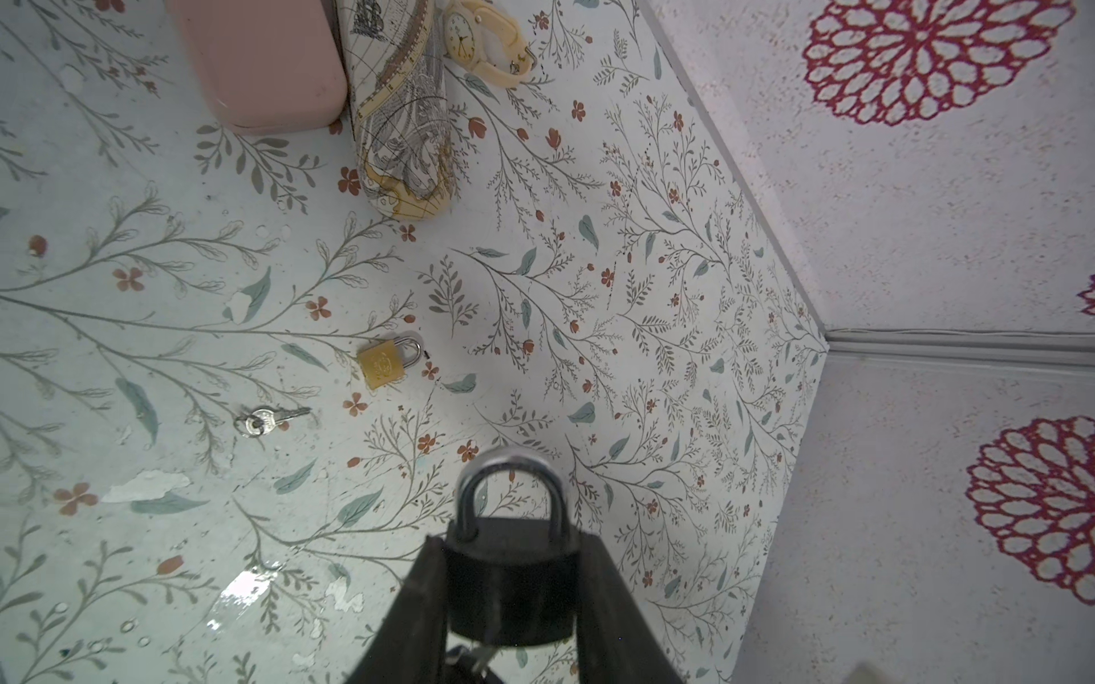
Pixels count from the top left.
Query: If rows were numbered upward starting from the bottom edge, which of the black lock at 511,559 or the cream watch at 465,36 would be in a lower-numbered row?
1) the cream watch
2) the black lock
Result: 2
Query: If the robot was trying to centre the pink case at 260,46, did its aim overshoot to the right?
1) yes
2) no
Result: 1
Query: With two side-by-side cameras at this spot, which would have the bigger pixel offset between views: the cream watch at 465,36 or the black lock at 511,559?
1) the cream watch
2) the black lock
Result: 2
